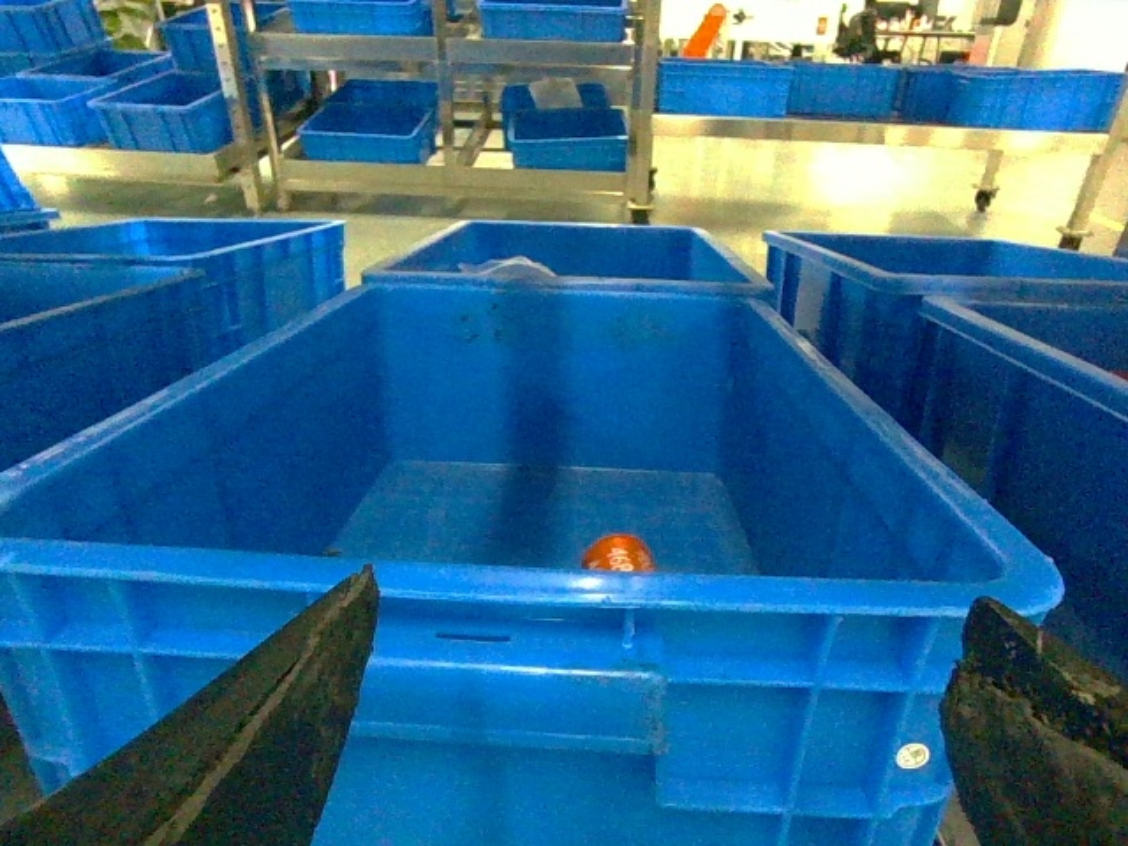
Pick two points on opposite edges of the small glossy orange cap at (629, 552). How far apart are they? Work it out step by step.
True span ≈ 4.1 cm
Opposite edges: (586, 552), (653, 552)
Apparent span = 653 - 586 = 67 px
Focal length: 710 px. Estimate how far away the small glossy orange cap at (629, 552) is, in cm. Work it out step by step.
Depth = focal length · true span / apparent span = 710 · 4.1 / 67 = 43.4 cm
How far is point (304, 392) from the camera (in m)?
0.435
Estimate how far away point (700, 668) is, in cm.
19.0
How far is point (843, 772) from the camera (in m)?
0.215
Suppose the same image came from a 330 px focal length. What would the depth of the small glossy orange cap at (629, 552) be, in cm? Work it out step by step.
Depth = focal length · true span / apparent span = 330 · 4.1 / 67 = 20.2 cm
